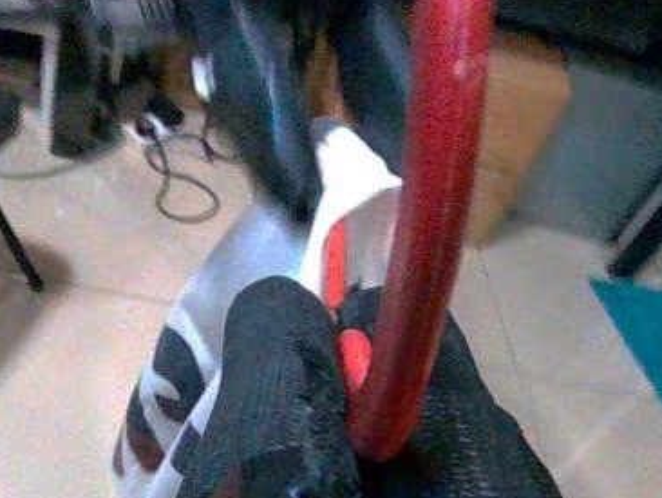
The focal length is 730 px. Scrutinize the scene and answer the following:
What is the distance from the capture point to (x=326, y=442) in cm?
6.1

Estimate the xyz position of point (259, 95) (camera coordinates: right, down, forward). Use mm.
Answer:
(-16, -33, 157)

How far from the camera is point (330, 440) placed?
6.1cm

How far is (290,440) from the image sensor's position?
60mm

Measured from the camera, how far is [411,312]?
58mm

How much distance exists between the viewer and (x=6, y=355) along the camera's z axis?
1.076m

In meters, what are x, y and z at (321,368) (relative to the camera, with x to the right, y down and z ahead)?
(-0.001, 0.011, 0.068)

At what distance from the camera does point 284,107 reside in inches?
6.16

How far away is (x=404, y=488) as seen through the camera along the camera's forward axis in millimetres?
61

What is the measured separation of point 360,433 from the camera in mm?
64

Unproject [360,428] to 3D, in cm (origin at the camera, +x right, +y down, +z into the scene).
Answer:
(0.2, 1.6, 6.4)

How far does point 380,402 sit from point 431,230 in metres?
0.017

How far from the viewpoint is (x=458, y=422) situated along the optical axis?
65 mm
